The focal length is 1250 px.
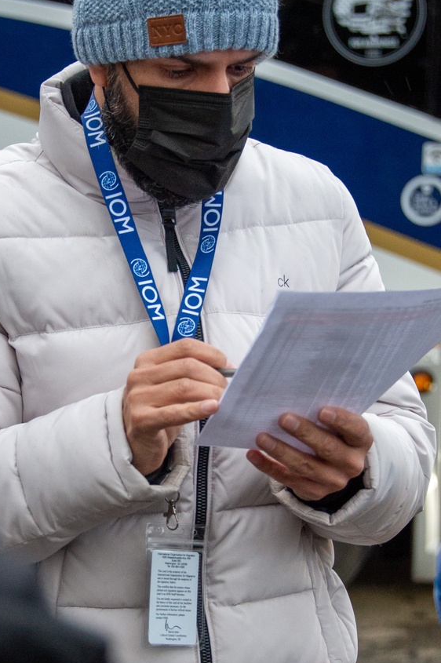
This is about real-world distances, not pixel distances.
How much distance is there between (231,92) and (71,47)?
2.72 m

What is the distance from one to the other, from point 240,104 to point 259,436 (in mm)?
513

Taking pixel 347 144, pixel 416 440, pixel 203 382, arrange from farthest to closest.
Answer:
pixel 347 144 > pixel 416 440 > pixel 203 382

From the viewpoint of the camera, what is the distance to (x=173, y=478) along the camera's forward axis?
63.1 inches

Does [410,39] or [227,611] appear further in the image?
[410,39]

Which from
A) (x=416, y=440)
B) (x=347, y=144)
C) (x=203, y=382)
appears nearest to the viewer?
(x=203, y=382)

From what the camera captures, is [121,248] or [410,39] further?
[410,39]

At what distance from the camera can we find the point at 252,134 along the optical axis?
4311 mm

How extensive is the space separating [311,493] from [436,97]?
3.14m

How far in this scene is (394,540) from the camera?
15.9 feet

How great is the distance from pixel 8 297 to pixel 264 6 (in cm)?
55

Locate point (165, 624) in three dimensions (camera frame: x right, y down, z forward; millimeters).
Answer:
(-72, 386, 1632)

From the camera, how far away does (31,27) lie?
431 cm

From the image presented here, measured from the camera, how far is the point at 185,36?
5.66ft

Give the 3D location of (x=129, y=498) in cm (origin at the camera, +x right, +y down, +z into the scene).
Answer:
(-12, 21, 156)

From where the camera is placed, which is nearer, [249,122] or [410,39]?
[249,122]

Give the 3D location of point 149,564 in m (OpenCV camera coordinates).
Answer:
(-0.10, 0.31, 1.66)

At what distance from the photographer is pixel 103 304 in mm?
1725

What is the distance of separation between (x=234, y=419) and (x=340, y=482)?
196mm

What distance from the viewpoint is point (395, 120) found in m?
4.53

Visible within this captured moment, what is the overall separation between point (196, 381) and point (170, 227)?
0.34 m

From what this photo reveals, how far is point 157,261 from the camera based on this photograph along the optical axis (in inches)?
69.3

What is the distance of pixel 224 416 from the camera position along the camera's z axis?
1.53 m
